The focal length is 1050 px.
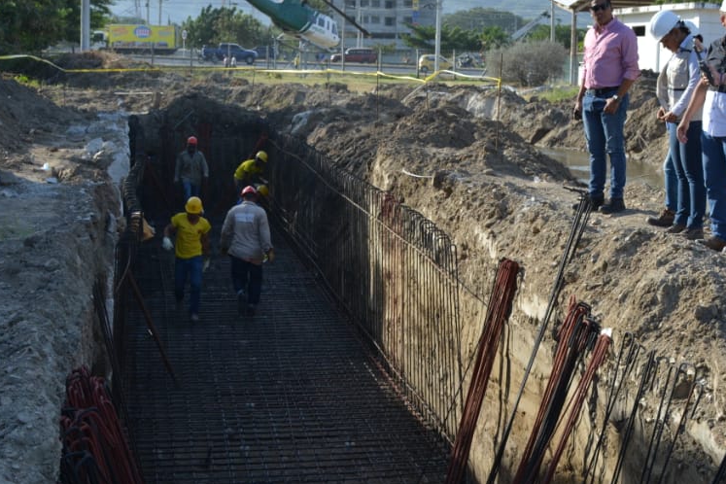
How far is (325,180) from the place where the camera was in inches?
524

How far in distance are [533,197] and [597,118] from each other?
1.27 m

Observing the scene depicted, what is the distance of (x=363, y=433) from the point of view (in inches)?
345

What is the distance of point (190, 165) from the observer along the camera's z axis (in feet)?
50.5

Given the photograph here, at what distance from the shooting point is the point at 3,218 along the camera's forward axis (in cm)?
883

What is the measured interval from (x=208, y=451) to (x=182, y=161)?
7891 mm

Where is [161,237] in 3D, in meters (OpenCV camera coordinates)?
(-3.14, -0.08, 16.69)

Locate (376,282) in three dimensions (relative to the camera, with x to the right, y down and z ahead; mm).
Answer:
(141, 402, 10538)

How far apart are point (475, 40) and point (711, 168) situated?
68.5 meters

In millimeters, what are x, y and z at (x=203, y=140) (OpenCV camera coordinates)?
(-2878, -1848, 19183)

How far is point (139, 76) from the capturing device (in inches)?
1079

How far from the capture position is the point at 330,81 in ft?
94.5

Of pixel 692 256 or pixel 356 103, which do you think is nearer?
pixel 692 256

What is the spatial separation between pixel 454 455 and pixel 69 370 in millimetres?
2741

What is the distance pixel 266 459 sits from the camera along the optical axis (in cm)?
827

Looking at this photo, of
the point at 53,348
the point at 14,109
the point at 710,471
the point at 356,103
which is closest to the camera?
the point at 710,471

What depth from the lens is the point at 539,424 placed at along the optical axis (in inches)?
228

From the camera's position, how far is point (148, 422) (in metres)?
8.94

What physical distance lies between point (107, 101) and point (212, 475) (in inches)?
566

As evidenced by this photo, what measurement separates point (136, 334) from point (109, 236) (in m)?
1.57

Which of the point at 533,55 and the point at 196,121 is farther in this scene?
the point at 533,55

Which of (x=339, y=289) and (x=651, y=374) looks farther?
(x=339, y=289)

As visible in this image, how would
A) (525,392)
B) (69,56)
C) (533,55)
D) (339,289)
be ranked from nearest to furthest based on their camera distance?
(525,392) < (339,289) < (69,56) < (533,55)
